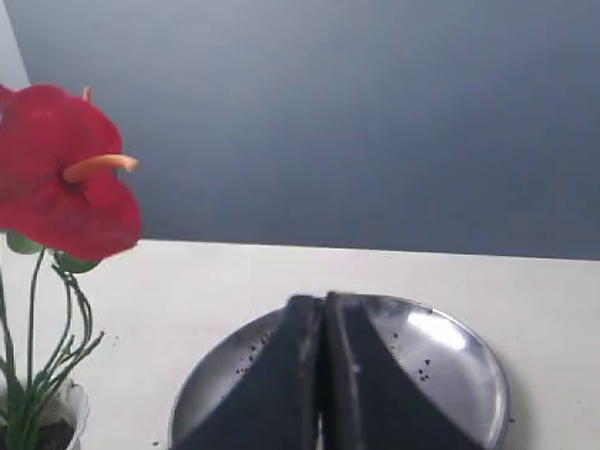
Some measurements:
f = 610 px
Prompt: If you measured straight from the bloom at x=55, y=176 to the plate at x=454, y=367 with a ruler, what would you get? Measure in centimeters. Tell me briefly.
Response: roughly 35.2cm

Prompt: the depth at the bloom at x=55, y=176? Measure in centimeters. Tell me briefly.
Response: Approximately 27.9cm.

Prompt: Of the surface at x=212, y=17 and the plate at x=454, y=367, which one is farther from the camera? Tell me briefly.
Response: The surface at x=212, y=17 is deeper.

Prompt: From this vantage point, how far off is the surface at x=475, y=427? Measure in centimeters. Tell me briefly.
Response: Close to 44.6cm.

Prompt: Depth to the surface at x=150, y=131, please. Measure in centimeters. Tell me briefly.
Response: Its depth is about 107.1cm.

